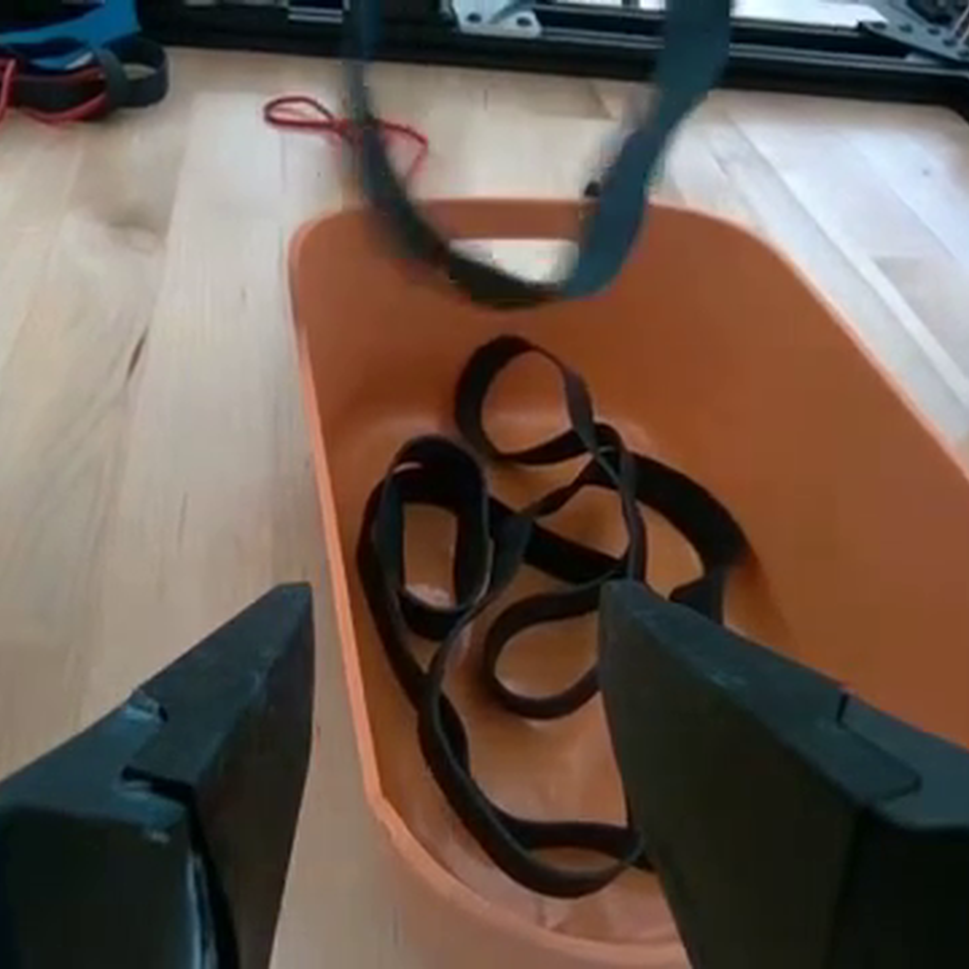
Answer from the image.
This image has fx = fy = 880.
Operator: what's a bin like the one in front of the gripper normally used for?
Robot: holding and storing small items
Operator: Along the direction of approach, how far does the red-orange basket at pixel (798, 351) lie ahead of the tips? (in inches) Just the number.
Robot: 5.7
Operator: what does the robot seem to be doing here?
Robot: sorting straps with a bin
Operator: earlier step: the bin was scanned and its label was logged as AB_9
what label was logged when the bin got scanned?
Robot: AB_9
Operator: how do i move the hand so it points straight at the red-orange basket at pixel (798, 351), left/right and up/down
(in inches)
Robot: 4.4 to the right, 0.2 up
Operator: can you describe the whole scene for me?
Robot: an orange plastic bin sits on a light wooden surface with long dark straps tangled inside it, and another dark strap hangs blurry above it. two dark gripper fingers reach in from the bottom of the view. behind the bin there's a thin red cord, some blue, black and red items at the left, and a black frame along the back.
